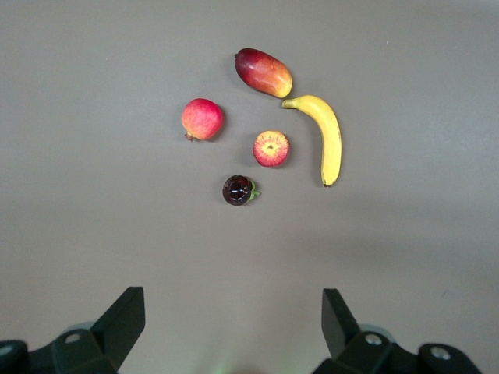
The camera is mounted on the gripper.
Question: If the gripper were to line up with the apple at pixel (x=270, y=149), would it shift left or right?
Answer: Right

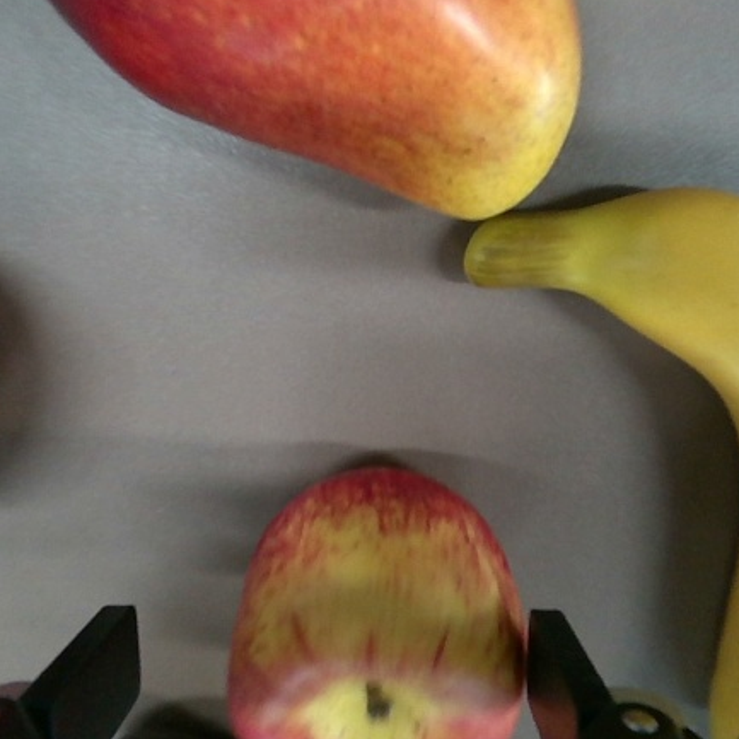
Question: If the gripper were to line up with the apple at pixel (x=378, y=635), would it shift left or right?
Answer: Right

